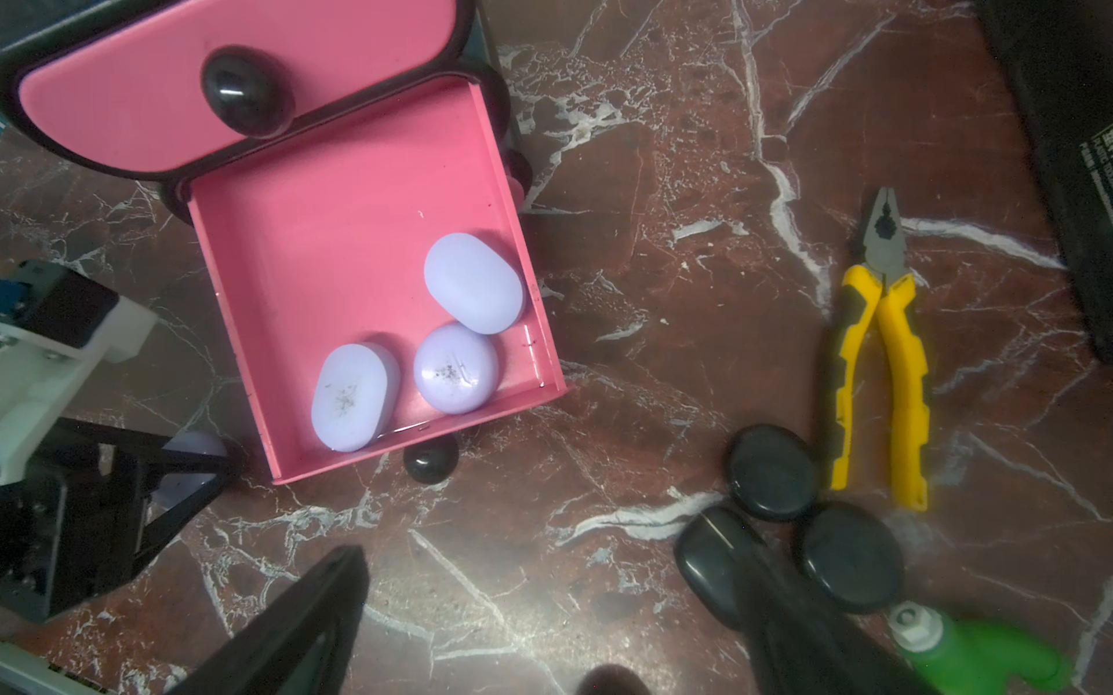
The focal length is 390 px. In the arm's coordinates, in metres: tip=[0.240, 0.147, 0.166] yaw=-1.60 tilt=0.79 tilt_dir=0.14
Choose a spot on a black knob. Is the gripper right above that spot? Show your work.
Black knob: pixel (249, 95)
Going straight down, the gripper lands at: (588, 512)
Offset right in the image ≈ -0.118 m
Offset up in the image ≈ 0.150 m
Image right, in the arm's axes = (cos(yaw), sin(yaw)) = (cos(-1.60), sin(-1.60)) = (-0.029, -1.000)
Image up, in the arm's axes = (-sin(yaw), cos(yaw)) = (1.000, -0.029)
Move = offset right × image right + offset up × image up = -0.118 × (-0.029, -1.000) + 0.150 × (1.000, -0.029) = (0.153, 0.114) m
New position = tip + move = (0.240, 0.147) + (0.153, 0.114) = (0.393, 0.261) m
Length of the move = √(0.153² + 0.114²) = 0.191 m
Lined up (within 0.02 m)? 0.191 ≥ 0.02, so no
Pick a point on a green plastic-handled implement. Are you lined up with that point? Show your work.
Green plastic-handled implement: pixel (968, 655)
Going straight down, the gripper lands at: (588, 512)
Offset right in the image ≈ 0.175 m
Offset up in the image ≈ -0.052 m
Image right, in the arm's axes = (cos(yaw), sin(yaw)) = (cos(-1.60), sin(-1.60)) = (-0.029, -1.000)
Image up, in the arm's axes = (-sin(yaw), cos(yaw)) = (1.000, -0.029)
Move = offset right × image right + offset up × image up = 0.175 × (-0.029, -1.000) + (-0.052) × (1.000, -0.029) = (-0.057, -0.173) m
New position = tip + move = (0.240, 0.147) + (-0.057, -0.173) = (0.183, -0.026) m
Length of the move = √((-0.057)² + (-0.173)²) = 0.182 m
Lined up (within 0.02 m)? 0.182 ≥ 0.02, so no
